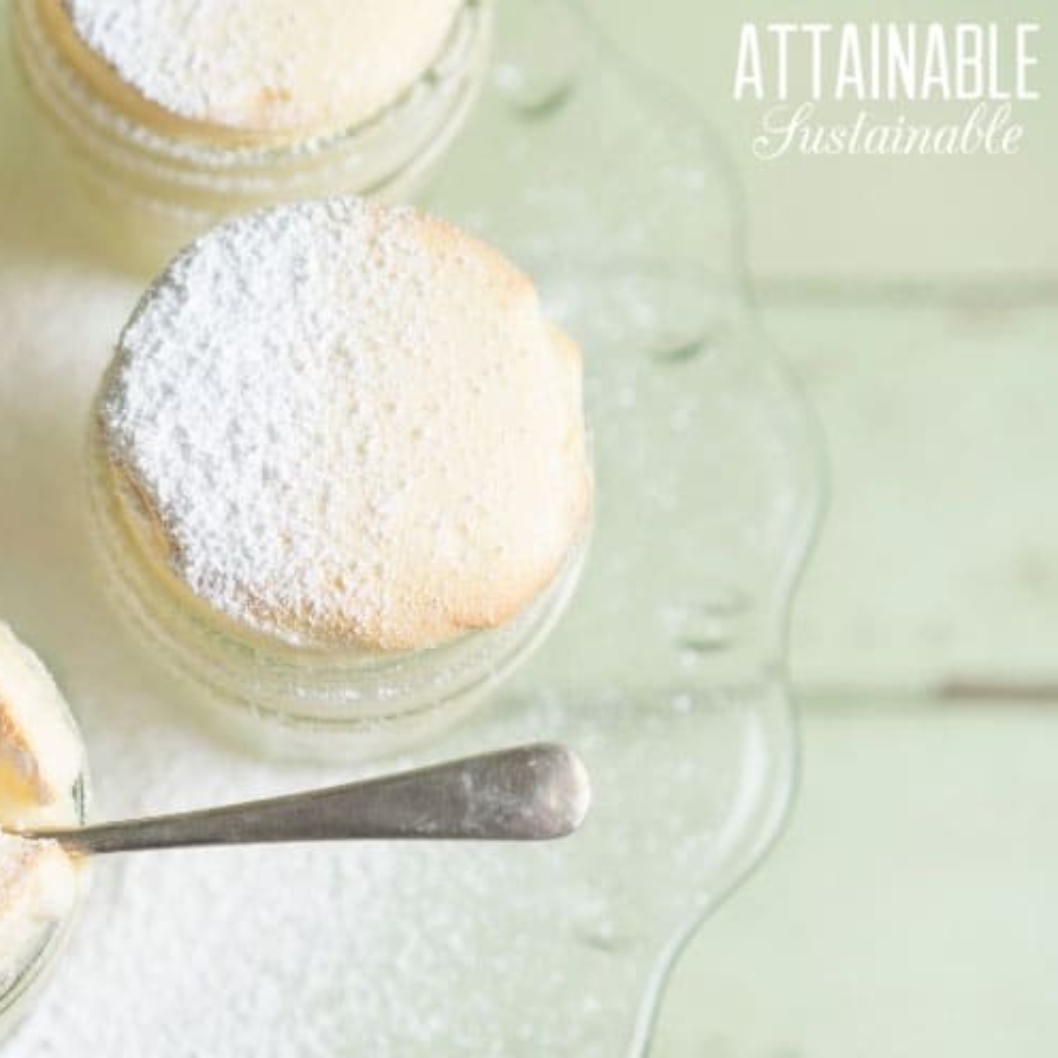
### Estimate the distance from the camera to the metal spoon near (380, 807). [centimeters]
43.3

